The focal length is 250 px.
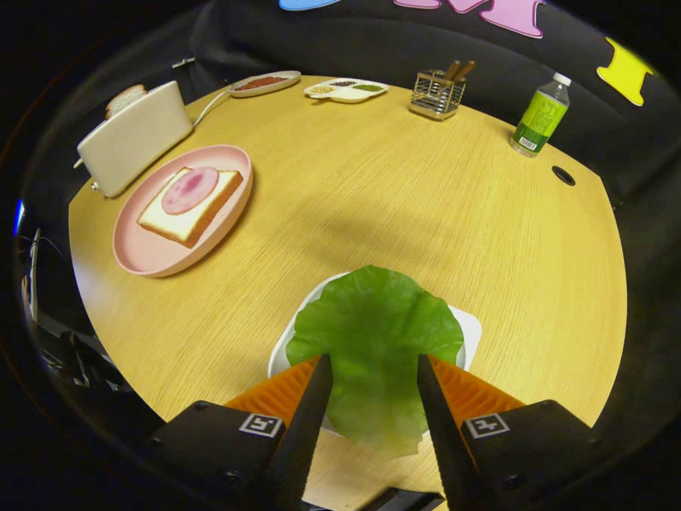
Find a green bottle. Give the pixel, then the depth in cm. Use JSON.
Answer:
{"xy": [541, 119], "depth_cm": 23.3}

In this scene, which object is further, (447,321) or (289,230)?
(289,230)

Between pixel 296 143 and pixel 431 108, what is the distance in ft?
0.804

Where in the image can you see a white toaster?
(134, 139)

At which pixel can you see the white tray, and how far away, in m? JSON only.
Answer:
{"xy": [279, 353], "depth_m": 0.168}

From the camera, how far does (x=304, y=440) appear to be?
0.068 metres

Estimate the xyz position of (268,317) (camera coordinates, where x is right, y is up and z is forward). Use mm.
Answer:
(-59, -56, 189)

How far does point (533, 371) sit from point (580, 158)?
636 mm

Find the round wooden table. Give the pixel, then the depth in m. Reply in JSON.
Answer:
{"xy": [420, 205], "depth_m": 0.246}

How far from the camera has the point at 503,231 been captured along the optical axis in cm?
22.4

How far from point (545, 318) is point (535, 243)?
101 mm

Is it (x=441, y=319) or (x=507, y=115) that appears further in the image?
(x=507, y=115)

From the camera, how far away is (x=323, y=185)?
10.47 inches

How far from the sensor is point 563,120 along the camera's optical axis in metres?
0.311

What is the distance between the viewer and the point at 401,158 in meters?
0.291

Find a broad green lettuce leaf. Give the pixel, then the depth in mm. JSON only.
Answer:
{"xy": [375, 335], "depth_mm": 153}

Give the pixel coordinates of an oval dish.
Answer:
(265, 83)

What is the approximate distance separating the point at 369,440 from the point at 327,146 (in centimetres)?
36.2

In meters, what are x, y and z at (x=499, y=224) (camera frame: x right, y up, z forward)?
(0.172, 0.041, 0.230)

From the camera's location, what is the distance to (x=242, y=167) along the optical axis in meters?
0.258

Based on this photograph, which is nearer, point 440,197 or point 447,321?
point 447,321

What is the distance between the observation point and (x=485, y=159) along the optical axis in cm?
29.6

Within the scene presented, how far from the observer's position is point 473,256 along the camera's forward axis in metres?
0.210
